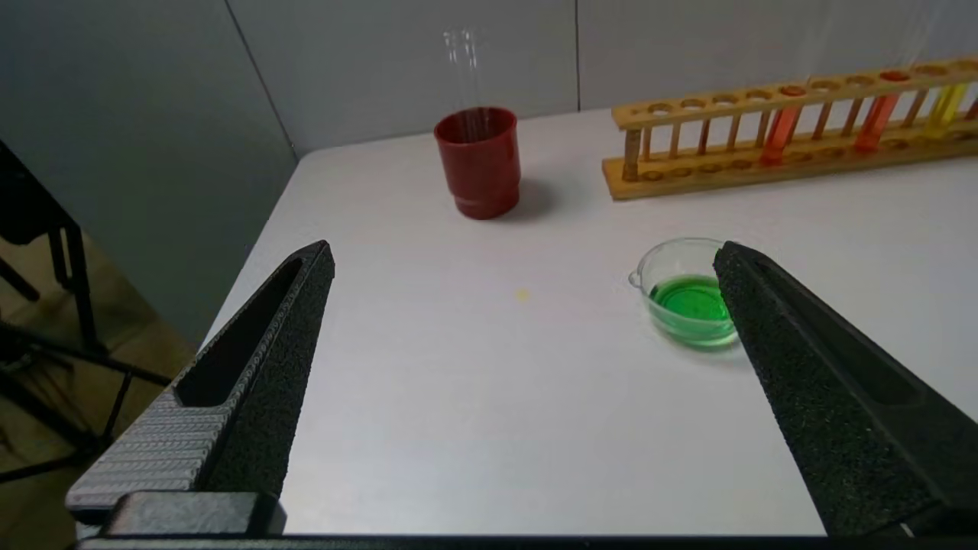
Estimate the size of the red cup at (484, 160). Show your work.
Real span ≈ 11.5 cm
Edges: (470, 109), (499, 214)
Apparent span = √((499 − 470)² + (214 − 109)²) = 109 px
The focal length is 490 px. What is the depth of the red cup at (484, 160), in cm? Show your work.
Depth = focal length × real span / apparent span = 490 × 11.5 / 109 = 51.7 cm
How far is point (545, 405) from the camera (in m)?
0.342
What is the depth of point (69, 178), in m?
0.748
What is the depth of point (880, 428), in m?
0.070
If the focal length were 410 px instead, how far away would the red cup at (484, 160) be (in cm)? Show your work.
Depth = focal length × real span / apparent span = 410 × 11.5 / 109 = 43.3 cm
